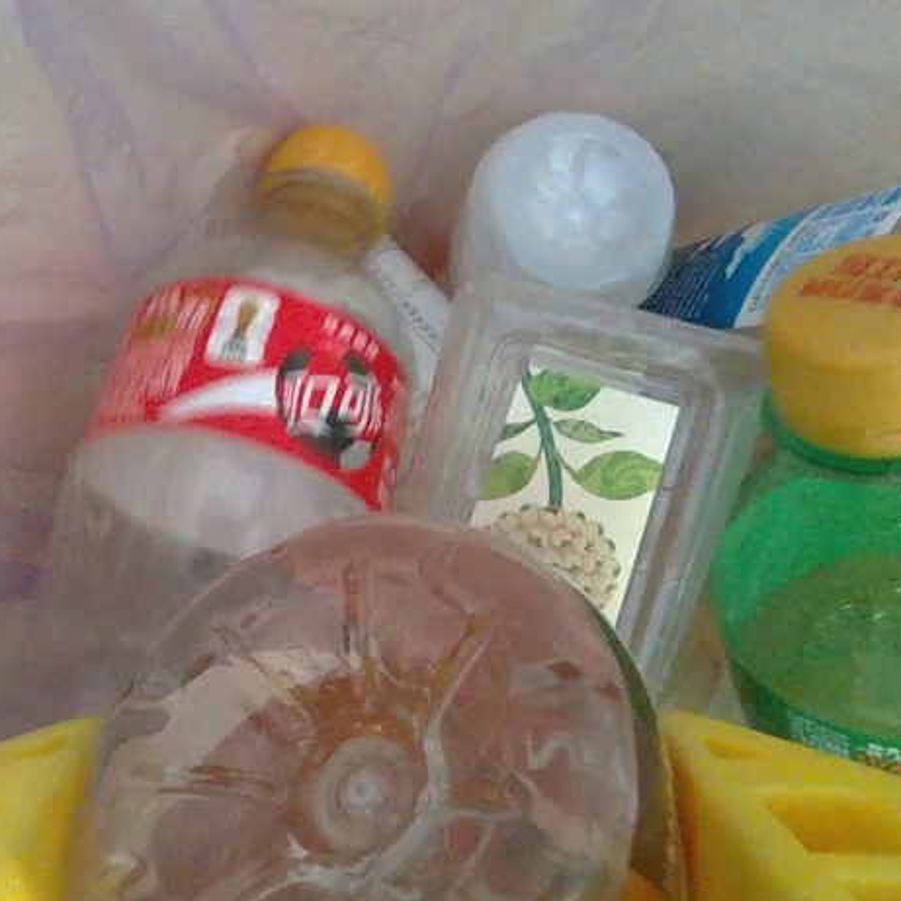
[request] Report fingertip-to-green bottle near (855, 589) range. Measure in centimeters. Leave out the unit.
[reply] 7.5
